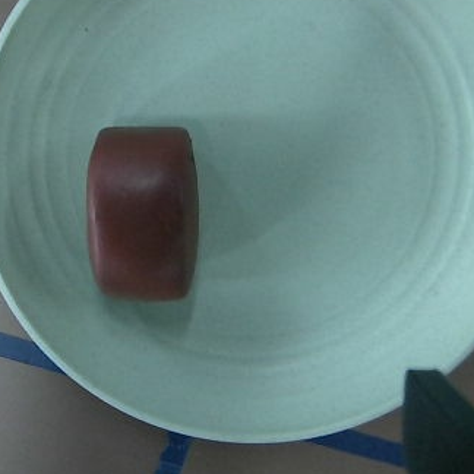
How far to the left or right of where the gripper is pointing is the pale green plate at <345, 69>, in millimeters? right 63
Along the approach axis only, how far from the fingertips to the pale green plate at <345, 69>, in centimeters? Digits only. 9.6
